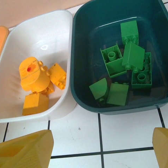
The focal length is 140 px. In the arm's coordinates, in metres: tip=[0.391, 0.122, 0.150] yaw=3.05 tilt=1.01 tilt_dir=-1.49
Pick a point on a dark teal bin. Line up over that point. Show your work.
Dark teal bin: at (92, 21)
Going straight down, the gripper lands at: (126, 152)
Error right in the picture ≈ -0.044 m
Error up in the picture ≈ 0.268 m
Picture right, in the arm's axes = (cos(yaw), sin(yaw)) = (cos(3.05), sin(3.05)) = (-0.996, 0.091)
Picture up, in the arm's axes = (-sin(yaw), cos(yaw)) = (-0.091, -0.996)
Move = error right × picture right + error up × picture up = -0.044 × (-0.996, 0.091) + 0.268 × (-0.091, -0.996) = (0.019, -0.271) m
Target = tip + move = (0.391, 0.122) + (0.019, -0.271) = (0.410, -0.149) m
Distance to move = √(0.019² + (-0.271)²) = 0.272 m
Already lined up (within 0.02 m)? 0.272 ≥ 0.02, so no
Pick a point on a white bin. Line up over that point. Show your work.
White bin: at (50, 31)
Going straight down, the gripper lands at: (126, 152)
Error right in the picture ≈ -0.157 m
Error up in the picture ≈ 0.278 m
Picture right, in the arm's axes = (cos(yaw), sin(yaw)) = (cos(3.05), sin(3.05)) = (-0.996, 0.091)
Picture up, in the arm's axes = (-sin(yaw), cos(yaw)) = (-0.091, -0.996)
Move = error right × picture right + error up × picture up = -0.157 × (-0.996, 0.091) + 0.278 × (-0.091, -0.996) = (0.131, -0.291) m
Target = tip + move = (0.391, 0.122) + (0.131, -0.291) = (0.522, -0.169) m
Distance to move = √(0.131² + (-0.291)²) = 0.319 m
Already lined up (within 0.02 m)? 0.319 ≥ 0.02, so no
